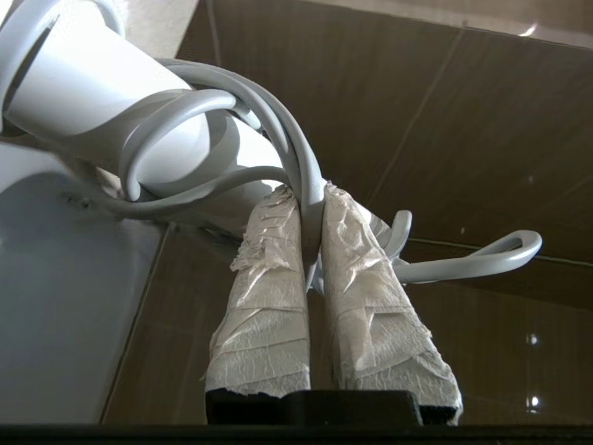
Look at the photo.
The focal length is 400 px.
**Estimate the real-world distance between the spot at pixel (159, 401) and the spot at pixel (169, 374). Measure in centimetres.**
6.7 cm

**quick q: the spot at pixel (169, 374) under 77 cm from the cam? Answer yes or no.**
no

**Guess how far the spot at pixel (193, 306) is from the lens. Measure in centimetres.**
108.4 cm

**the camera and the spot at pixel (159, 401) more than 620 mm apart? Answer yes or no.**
yes

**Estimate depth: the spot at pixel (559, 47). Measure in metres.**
0.446 m

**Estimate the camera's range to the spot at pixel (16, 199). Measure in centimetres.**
56.0 cm

